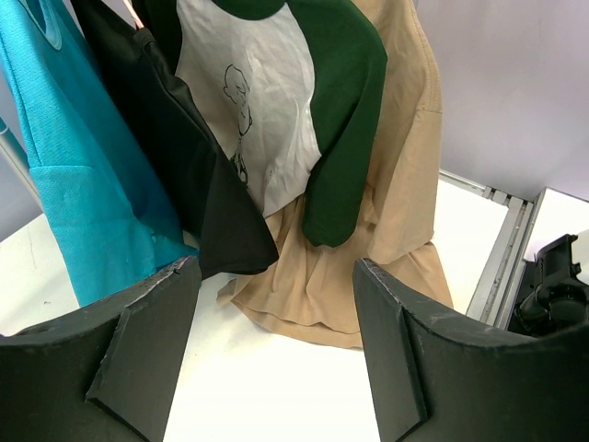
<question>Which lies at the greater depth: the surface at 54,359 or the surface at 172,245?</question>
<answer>surface at 172,245</answer>
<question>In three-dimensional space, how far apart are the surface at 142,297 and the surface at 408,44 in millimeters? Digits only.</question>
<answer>331</answer>
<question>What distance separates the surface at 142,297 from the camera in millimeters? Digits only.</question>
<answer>98</answer>
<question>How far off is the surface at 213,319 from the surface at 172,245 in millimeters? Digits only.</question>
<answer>123</answer>
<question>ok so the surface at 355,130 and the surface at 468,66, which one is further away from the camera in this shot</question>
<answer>surface at 468,66</answer>
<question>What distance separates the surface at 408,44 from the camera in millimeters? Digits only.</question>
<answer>329</answer>
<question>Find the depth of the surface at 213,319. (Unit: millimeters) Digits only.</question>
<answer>528</answer>
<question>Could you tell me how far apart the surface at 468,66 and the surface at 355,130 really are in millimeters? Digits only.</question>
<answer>393</answer>
